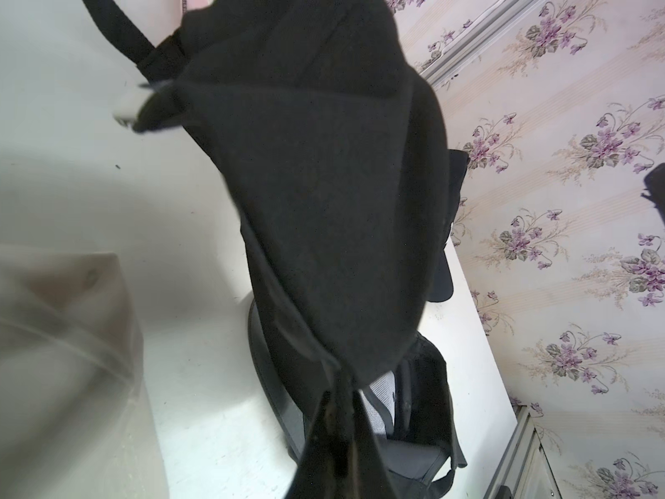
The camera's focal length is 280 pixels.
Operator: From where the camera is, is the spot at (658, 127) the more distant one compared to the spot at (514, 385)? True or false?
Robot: False.
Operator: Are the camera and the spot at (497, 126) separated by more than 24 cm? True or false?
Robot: True.
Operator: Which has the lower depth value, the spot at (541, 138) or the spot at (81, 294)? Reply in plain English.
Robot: Of the spot at (541, 138) and the spot at (81, 294), the one in front from the camera's view is the spot at (81, 294).
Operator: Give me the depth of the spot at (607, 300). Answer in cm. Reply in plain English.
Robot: From where the picture was taken, the spot at (607, 300) is about 50.1 cm away.
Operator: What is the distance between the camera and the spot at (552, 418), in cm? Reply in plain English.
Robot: The distance between the lens and the spot at (552, 418) is 57.3 cm.
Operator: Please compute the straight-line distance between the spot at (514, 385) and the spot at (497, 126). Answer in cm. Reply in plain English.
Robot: The vector from the spot at (514, 385) to the spot at (497, 126) has a length of 54.3 cm.
